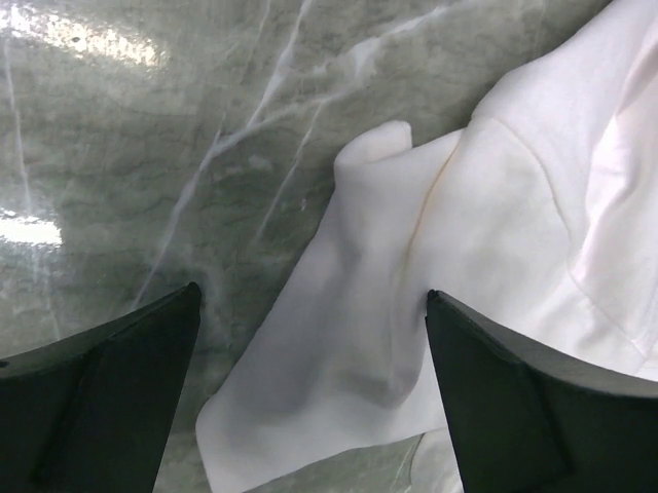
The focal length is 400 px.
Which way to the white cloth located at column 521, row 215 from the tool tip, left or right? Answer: Right, that's it.
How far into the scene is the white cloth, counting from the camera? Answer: It's roughly 6 in from the lens.
